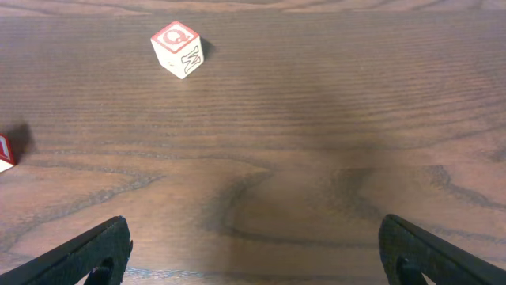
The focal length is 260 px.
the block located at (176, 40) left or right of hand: left
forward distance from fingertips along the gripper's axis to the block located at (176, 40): 155 mm
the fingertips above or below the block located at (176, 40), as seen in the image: below
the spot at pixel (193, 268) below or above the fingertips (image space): below
